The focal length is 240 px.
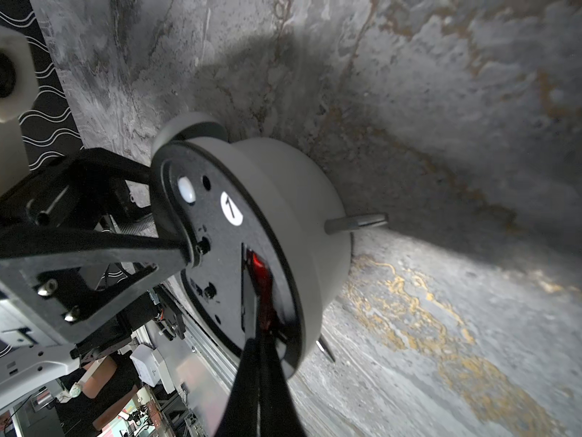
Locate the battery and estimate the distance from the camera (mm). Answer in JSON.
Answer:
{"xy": [260, 274], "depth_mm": 94}

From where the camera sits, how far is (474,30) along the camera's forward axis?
0.242 feet

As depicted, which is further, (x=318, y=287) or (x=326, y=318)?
(x=326, y=318)

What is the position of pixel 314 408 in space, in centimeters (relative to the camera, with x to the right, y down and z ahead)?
(1.8, 14.9, 21.3)

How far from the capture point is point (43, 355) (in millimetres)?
309

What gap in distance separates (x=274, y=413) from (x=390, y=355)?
0.095m

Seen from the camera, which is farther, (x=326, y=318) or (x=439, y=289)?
(x=326, y=318)

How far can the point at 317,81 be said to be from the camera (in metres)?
0.106

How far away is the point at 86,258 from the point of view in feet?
0.336

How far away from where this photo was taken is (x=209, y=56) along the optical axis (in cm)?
14.0

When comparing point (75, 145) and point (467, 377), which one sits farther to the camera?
point (75, 145)

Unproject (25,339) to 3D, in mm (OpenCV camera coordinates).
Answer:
(-139, 59, 112)

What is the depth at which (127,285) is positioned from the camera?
0.404 ft

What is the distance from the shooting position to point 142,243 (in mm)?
113

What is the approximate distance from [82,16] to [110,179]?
0.225 m

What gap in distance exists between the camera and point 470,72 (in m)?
0.077

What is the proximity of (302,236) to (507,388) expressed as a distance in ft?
0.318

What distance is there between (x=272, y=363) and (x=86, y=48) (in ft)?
1.270
